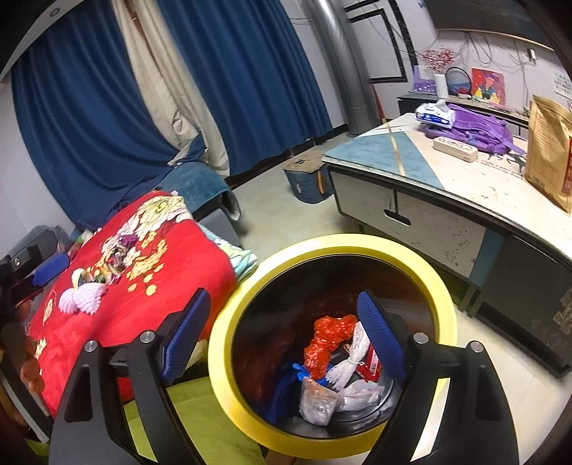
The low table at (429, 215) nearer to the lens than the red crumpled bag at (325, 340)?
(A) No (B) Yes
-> A
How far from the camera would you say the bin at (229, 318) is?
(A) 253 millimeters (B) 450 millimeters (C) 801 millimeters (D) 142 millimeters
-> A
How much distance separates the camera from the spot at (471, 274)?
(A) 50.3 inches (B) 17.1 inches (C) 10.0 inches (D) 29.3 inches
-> B
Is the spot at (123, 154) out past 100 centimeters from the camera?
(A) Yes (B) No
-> A
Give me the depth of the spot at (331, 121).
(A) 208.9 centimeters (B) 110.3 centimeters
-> A
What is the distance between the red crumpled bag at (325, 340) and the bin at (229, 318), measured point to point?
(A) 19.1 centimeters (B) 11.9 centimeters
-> A
